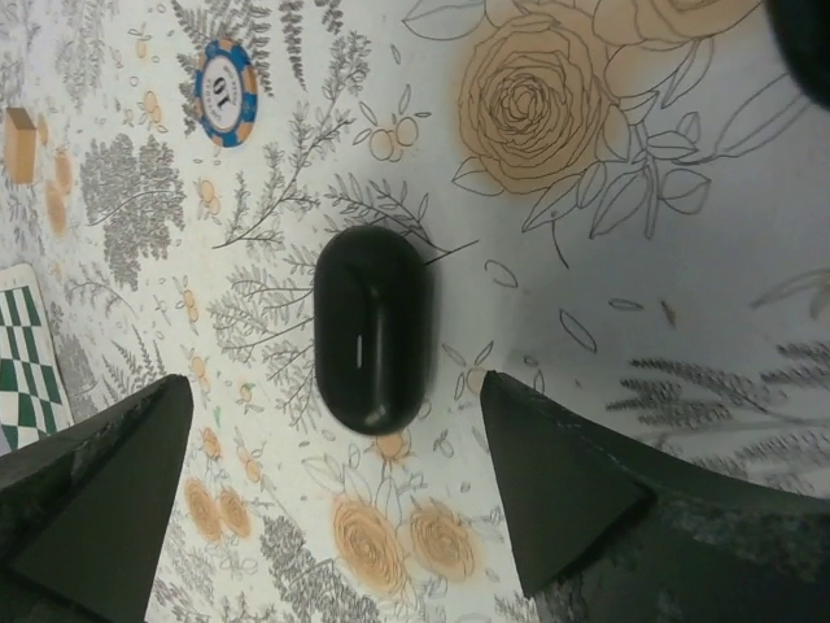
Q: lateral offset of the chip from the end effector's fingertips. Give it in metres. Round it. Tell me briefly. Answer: 0.04m left, roughly.
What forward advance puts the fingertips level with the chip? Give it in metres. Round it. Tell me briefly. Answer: About 0.12m, forward only.
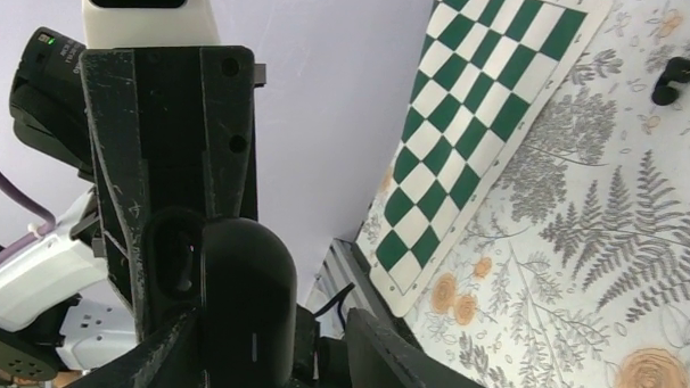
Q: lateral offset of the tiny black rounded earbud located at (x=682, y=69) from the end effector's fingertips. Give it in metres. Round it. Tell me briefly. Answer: 0.23m right, roughly.
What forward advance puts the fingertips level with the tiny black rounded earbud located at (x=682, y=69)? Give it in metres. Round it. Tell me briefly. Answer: About 0.18m, forward only.
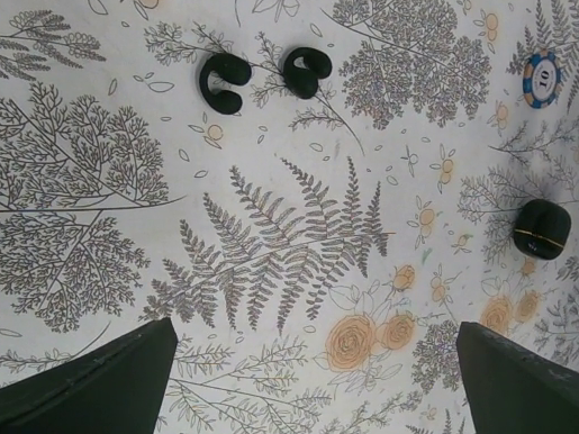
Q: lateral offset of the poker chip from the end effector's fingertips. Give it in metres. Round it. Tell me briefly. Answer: 0.16m right, roughly.
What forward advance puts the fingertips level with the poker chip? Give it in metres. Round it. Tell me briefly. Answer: About 0.25m, forward only.
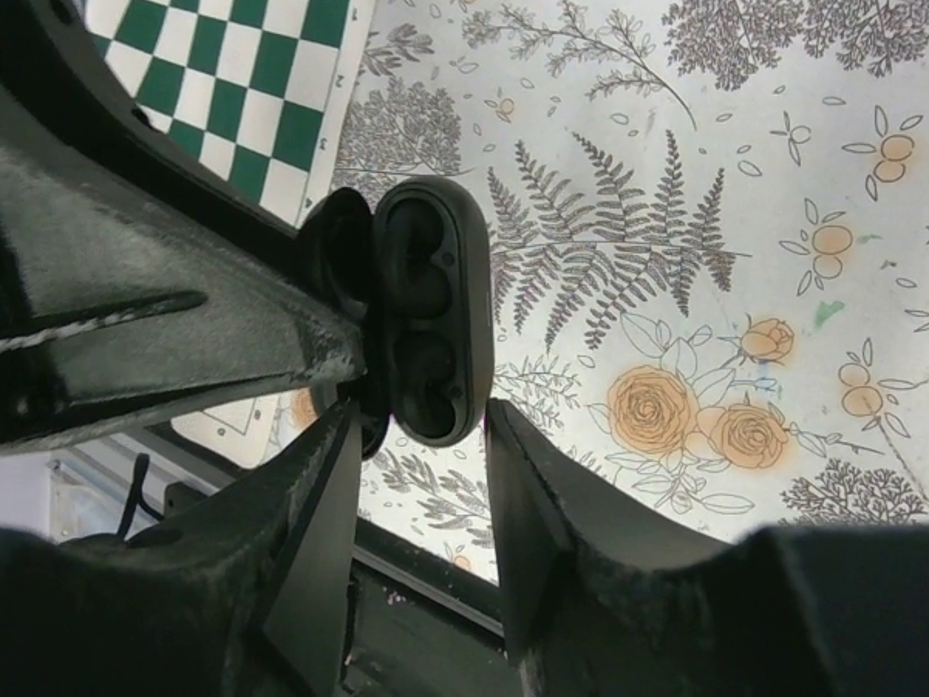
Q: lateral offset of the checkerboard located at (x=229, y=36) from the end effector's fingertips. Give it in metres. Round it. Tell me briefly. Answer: 0.13m left, roughly.
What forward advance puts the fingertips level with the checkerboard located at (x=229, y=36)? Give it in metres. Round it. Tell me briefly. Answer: About 0.36m, forward only.
